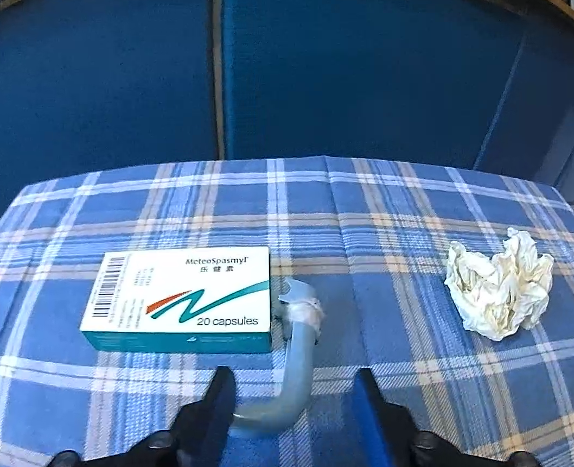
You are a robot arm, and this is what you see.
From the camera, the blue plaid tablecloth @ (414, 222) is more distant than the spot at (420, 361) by 7 cm.
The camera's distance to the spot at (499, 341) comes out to 15 cm.
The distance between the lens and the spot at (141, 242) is 19 cm.
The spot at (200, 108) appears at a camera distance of 38 cm.
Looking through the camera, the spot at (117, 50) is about 30 cm away.
